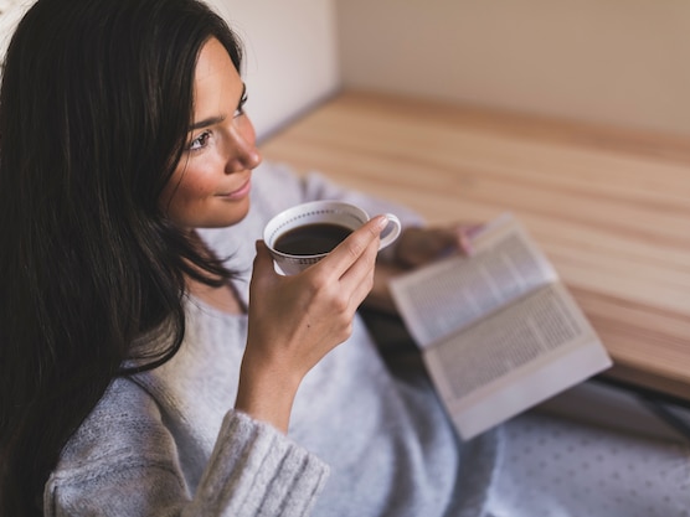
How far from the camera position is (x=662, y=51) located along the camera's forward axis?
50.3 inches

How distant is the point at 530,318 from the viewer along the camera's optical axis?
3.22ft

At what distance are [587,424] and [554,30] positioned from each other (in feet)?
2.74

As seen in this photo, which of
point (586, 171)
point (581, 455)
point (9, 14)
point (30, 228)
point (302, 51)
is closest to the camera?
point (30, 228)

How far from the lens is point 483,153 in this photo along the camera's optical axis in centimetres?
137

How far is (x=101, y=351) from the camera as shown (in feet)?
2.09

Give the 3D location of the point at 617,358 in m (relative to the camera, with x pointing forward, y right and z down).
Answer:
(0.88, 0.38, 0.14)

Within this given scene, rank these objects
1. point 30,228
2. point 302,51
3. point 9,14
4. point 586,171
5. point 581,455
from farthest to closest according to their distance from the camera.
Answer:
point 302,51, point 586,171, point 581,455, point 9,14, point 30,228

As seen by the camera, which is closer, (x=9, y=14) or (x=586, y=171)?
(x=9, y=14)

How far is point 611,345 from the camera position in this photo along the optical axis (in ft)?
2.96

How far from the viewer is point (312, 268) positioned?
0.60 meters

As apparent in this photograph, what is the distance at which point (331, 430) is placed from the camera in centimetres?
92

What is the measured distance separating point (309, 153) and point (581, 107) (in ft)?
2.02

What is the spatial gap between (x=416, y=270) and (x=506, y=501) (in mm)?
387

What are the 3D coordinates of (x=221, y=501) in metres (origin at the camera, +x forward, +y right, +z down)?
(0.56, -0.11, 0.21)

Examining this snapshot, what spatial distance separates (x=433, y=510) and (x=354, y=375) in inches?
9.1

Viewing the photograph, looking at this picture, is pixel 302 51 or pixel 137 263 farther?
pixel 302 51

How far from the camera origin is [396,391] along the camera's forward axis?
3.46 ft

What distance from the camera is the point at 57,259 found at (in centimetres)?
62

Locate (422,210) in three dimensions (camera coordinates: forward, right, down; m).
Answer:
(1.22, 0.15, -0.09)

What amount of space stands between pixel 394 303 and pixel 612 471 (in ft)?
1.34

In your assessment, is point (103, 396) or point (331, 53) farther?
point (331, 53)

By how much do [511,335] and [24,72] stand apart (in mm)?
741
